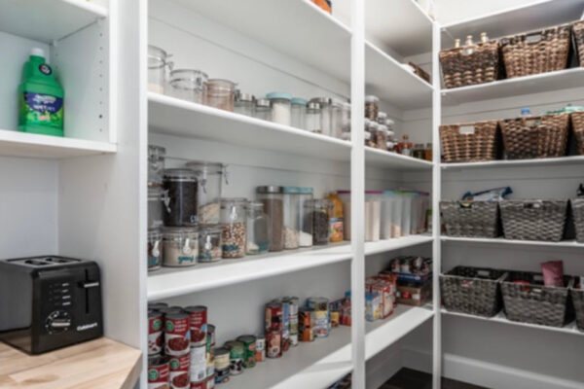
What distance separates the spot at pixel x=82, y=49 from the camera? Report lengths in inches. It's roughly 56.6 inches from the lens.
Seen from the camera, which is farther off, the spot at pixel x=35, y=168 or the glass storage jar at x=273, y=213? Looks like the glass storage jar at x=273, y=213.
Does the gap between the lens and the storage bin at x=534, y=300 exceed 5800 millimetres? no
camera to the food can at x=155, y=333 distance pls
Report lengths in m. Estimated at 1.526 metres.
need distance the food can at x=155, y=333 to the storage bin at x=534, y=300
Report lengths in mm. The distance is about 1721 millimetres.
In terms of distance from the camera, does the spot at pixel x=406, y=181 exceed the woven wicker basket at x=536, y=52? yes
